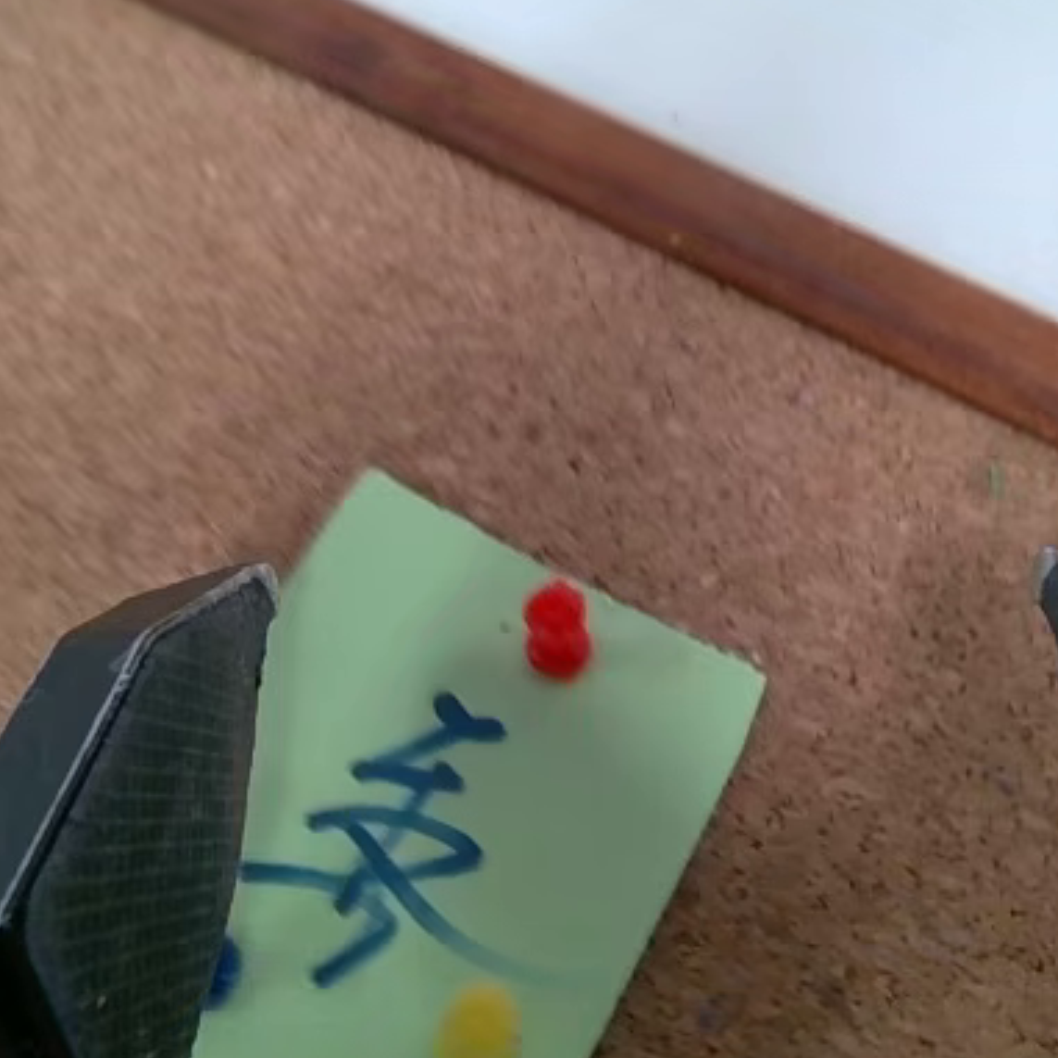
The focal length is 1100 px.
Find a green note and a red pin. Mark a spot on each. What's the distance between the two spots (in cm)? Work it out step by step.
Green note: pixel (465, 906), depth ~ 10.7 cm
Red pin: pixel (556, 623), depth ~ 11.9 cm
Gap in the image plane ~ 2.9 cm
Depth gap = 11.9 - 10.7 = 1.2 cm
Total distance = sqrt(gap in the image plane**2 + depth gap**2) = sqrt(2.9**2 + 1.2**2) = 3.1 cm
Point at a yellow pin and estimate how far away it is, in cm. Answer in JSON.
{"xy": [476, 1031], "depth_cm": 10.2}
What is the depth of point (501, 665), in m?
0.12
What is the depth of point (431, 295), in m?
0.14
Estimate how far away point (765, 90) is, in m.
0.18
